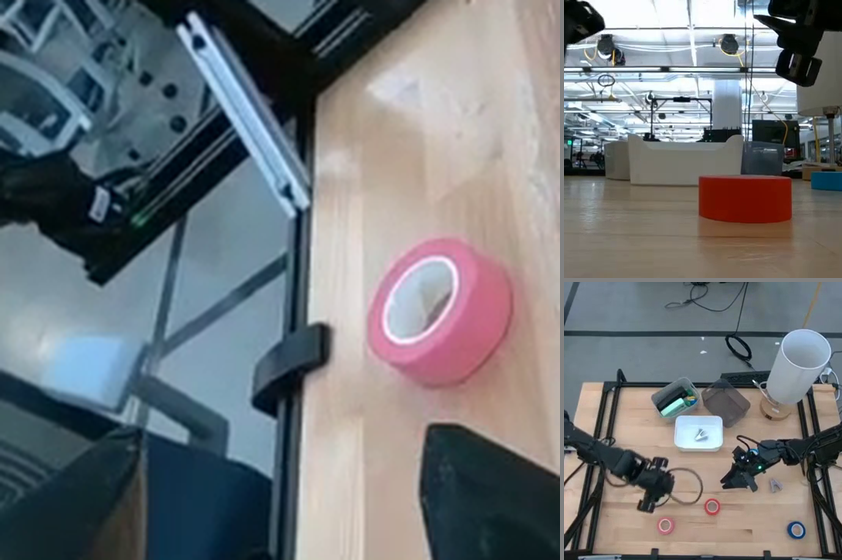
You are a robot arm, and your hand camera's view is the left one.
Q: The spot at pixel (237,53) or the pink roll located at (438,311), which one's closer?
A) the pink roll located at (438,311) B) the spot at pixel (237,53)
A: A
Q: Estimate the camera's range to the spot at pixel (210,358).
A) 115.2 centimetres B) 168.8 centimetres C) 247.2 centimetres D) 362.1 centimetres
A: C
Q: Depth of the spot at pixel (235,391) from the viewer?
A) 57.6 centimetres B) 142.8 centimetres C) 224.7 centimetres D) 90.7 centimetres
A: C
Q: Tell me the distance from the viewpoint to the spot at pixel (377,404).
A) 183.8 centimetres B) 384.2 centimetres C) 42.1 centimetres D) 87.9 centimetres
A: C
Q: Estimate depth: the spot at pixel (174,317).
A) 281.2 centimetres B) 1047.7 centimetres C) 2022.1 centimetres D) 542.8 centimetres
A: A
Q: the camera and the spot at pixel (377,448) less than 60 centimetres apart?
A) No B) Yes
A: B
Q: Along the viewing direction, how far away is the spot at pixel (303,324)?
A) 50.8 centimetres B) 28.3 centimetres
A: A
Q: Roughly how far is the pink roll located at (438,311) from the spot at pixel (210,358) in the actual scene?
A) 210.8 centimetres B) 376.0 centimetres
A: A
